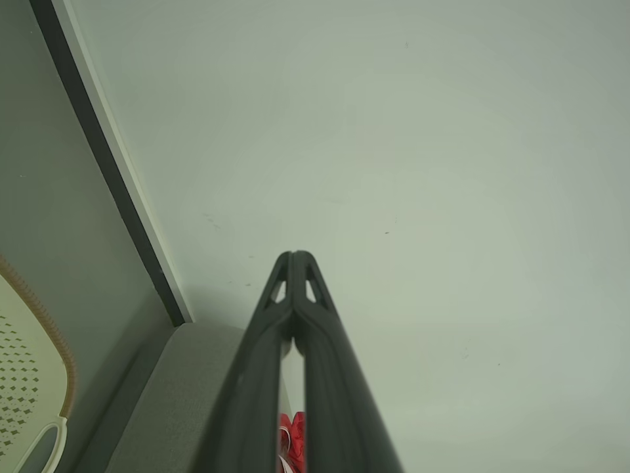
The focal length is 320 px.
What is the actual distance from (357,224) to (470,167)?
231 millimetres

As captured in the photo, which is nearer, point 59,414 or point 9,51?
point 59,414

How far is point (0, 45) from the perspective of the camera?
426mm

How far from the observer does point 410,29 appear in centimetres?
49.5

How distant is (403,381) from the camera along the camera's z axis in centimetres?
90.5

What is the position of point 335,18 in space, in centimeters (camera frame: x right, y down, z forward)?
(3.0, -32.7, 48.6)

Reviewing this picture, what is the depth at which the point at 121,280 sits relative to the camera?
2.255 ft

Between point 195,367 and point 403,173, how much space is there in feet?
1.90

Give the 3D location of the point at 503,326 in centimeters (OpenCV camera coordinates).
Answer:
(45.4, 21.8, 78.1)

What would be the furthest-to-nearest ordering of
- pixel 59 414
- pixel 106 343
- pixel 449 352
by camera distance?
1. pixel 449 352
2. pixel 106 343
3. pixel 59 414

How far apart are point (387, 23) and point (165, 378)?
0.76 meters

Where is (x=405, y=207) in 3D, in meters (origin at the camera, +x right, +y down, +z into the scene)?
(0.181, -0.056, 0.651)

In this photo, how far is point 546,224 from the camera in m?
0.65

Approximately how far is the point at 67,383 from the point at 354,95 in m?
0.60

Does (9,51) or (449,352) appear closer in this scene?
(9,51)

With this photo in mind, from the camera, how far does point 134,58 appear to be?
1.662 feet

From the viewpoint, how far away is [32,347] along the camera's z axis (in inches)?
13.55

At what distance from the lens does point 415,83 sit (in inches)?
21.01

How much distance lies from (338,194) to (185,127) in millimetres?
312

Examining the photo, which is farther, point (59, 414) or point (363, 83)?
point (363, 83)

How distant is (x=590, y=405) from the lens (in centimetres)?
88.0

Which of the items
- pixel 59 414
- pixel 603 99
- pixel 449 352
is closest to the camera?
pixel 59 414

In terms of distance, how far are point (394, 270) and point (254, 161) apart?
1.273 feet
